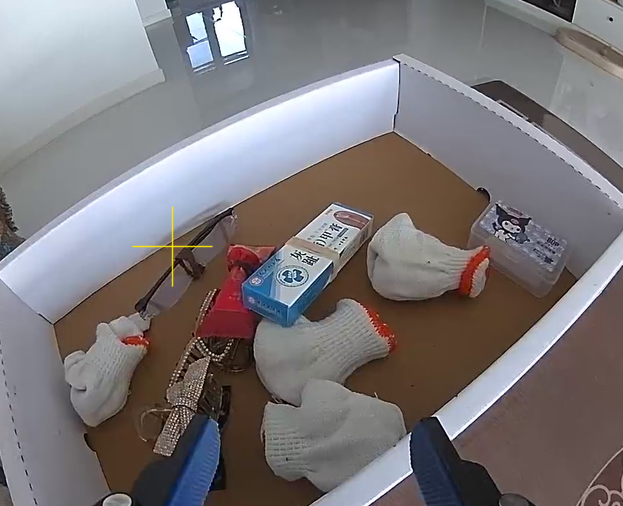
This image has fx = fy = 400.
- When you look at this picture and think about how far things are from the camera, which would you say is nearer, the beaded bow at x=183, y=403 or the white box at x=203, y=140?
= beaded bow
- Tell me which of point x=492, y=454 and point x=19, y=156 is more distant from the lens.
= point x=19, y=156
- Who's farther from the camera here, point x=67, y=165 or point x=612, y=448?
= point x=67, y=165
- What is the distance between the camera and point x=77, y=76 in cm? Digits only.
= 148.5
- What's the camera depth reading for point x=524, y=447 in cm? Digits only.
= 23.4
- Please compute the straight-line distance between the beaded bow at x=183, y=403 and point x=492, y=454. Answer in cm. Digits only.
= 21.4
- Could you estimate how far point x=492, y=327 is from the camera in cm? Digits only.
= 29.3
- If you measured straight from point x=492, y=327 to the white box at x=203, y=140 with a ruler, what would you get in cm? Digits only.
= 28.5
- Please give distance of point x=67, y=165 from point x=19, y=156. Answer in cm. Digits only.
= 39.2
